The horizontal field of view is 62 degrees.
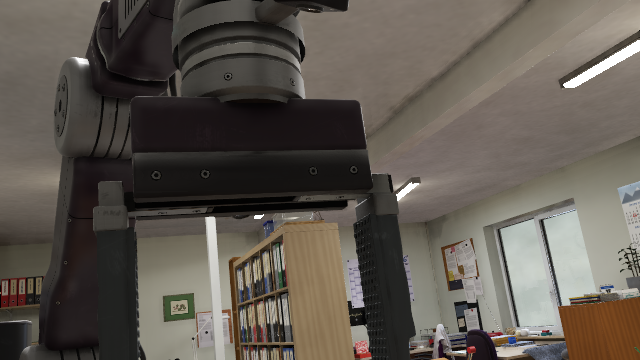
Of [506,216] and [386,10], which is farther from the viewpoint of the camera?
[506,216]

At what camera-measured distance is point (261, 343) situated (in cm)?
427.9

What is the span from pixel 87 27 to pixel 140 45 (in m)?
2.163

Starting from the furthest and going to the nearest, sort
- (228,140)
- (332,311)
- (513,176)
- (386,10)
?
(513,176) > (332,311) > (386,10) > (228,140)

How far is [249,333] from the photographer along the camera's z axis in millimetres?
4745

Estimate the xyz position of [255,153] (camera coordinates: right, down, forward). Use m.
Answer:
(-0.030, -0.012, 0.248)

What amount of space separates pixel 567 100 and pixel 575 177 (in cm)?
218.8

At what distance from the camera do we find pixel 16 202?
4741 mm

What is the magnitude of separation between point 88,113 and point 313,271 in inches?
126.60

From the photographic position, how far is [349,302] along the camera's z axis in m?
7.741

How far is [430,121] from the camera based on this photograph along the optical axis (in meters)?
3.309

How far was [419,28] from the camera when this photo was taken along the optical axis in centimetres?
262.3

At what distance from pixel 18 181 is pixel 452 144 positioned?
3.520 m

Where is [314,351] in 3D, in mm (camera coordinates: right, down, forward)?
(-35, 1100, 3444)

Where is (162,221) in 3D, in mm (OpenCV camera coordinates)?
(-1823, 480, 6215)

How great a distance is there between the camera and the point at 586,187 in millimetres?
5622

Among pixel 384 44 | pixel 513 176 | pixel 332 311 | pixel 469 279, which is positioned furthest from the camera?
pixel 469 279

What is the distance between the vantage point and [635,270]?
510.7 cm

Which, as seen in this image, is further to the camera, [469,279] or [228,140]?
[469,279]

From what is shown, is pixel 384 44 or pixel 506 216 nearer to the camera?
pixel 384 44

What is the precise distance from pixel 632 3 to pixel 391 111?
1522mm

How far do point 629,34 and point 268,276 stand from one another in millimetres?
2830

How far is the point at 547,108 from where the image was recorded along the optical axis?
3982 mm
